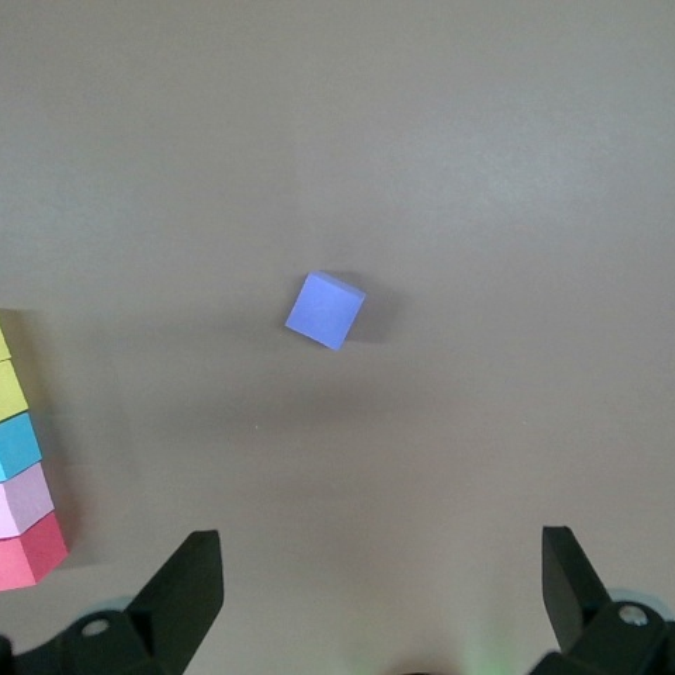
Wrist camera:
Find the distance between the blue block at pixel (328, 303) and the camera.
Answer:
21.5 in
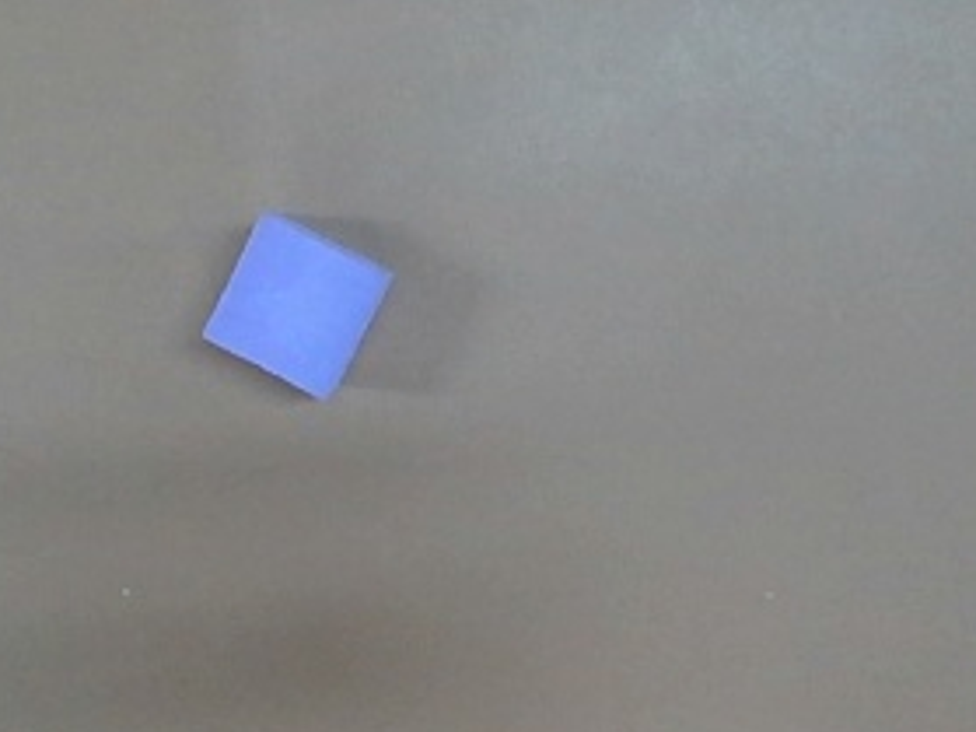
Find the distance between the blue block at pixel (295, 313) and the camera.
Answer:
22.6 in
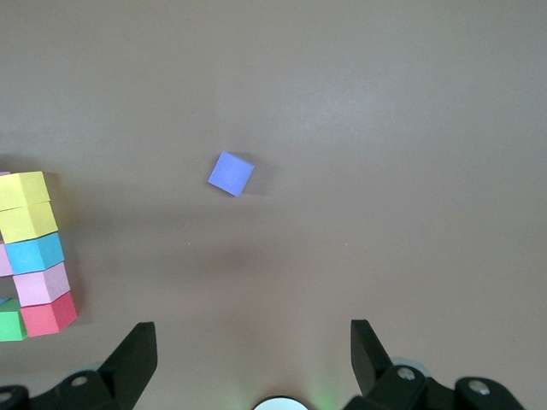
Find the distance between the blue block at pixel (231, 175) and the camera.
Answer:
22.6 in
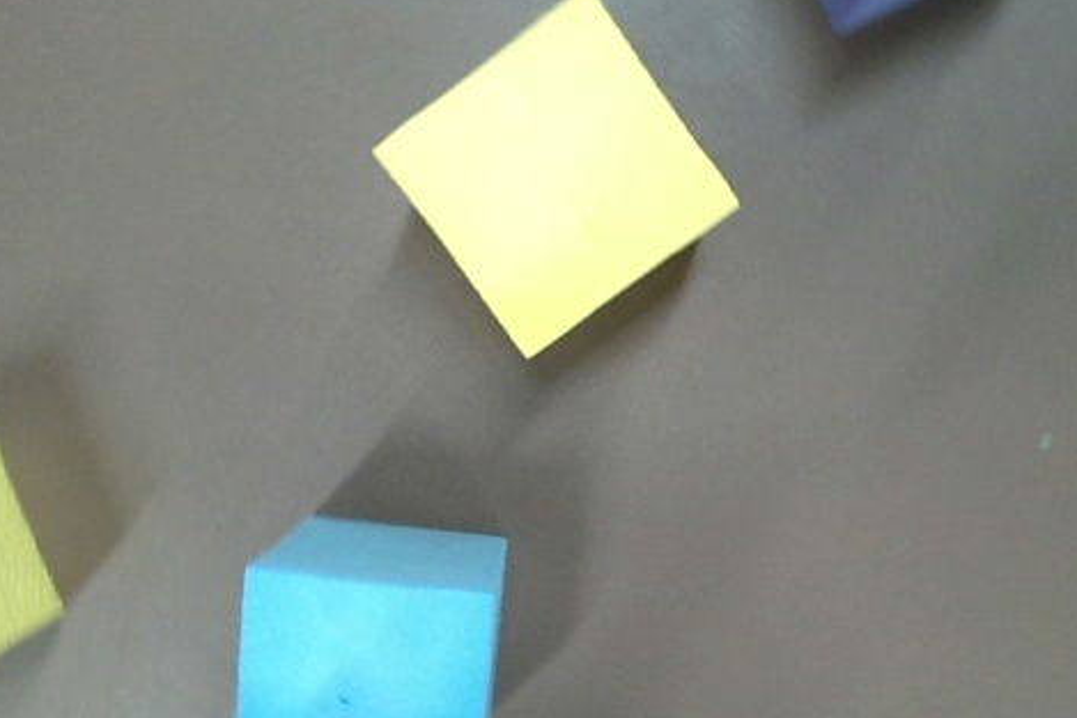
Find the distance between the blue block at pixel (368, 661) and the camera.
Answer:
8.5 in
